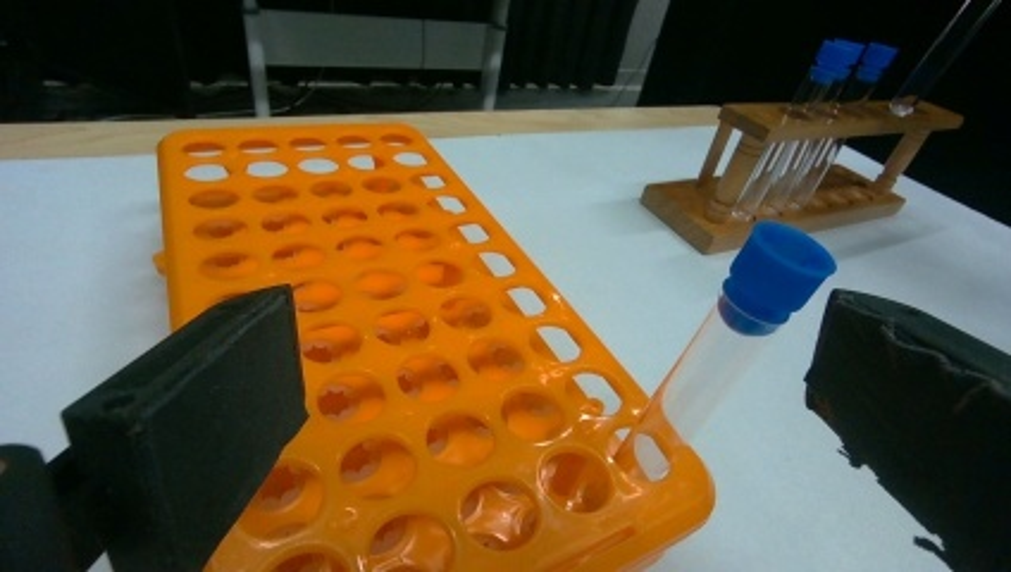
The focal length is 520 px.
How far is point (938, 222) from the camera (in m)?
0.441
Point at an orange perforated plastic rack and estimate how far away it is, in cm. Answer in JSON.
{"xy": [447, 470], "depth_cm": 12.9}
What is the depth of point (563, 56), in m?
2.438
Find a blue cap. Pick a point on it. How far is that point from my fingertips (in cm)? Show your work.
Where the fingertips would meet: at (550, 321), depth ≈ 11.4 cm
Blue cap: at (780, 268), depth ≈ 9.3 cm
Forward = object depth − fingertip depth = 9.3 − 11.4 = -2.1 cm
Right of the fingertips ≈ 4.0 cm
Down from the fingertips ≈ -1.1 cm
Straight-line distance = √(forward² + right² + down²) = √((-2.1)² + 4.0² + (-1.1)²) = 4.6 cm
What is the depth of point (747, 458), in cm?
20.9
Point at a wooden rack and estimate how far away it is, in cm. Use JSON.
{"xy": [690, 203], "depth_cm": 34.8}
